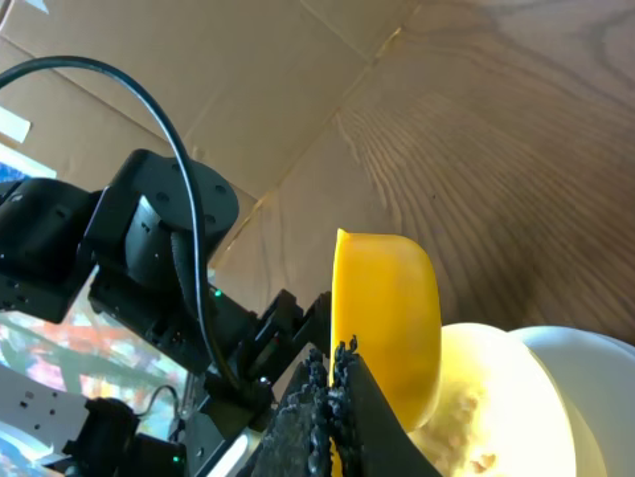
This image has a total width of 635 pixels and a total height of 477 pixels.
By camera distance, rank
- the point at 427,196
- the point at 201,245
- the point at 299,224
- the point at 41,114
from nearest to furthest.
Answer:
the point at 201,245, the point at 427,196, the point at 299,224, the point at 41,114

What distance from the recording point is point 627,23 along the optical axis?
13.78 inches

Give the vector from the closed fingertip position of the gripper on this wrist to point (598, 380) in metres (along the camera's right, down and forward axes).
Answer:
(0.127, 0.030, 0.097)

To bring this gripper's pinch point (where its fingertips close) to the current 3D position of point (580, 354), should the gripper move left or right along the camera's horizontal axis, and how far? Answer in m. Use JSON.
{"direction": "right", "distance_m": 0.126}

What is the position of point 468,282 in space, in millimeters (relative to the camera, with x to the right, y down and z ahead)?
(121, 35, 342)

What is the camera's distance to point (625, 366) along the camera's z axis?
18.8 centimetres

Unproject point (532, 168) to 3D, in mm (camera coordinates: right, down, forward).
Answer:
(177, -57, 352)

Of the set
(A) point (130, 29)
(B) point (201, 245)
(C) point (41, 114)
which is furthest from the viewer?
(C) point (41, 114)

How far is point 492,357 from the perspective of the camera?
0.19 metres

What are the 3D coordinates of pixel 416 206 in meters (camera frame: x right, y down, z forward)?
(0.106, -0.035, 0.464)

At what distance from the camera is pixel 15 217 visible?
255 millimetres

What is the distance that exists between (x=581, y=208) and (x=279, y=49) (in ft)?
2.27

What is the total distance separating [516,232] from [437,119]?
0.24 metres

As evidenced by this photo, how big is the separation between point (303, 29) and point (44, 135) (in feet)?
1.87

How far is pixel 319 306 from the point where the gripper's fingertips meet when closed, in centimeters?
18.7

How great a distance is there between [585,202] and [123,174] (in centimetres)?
29.5

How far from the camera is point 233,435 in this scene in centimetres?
21.8

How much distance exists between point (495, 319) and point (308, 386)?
0.838ft

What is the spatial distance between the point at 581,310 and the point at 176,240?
23.7 cm

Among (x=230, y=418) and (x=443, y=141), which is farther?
(x=443, y=141)

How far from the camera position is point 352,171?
0.66 meters

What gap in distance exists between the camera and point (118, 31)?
0.79m

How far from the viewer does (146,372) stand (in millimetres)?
1236

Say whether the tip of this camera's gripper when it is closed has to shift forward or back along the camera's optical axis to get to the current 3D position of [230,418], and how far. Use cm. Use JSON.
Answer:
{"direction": "forward", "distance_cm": 12.6}

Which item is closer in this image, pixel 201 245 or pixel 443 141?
pixel 201 245

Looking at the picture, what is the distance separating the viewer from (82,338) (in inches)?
45.42

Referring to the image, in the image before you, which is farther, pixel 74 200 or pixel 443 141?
pixel 443 141
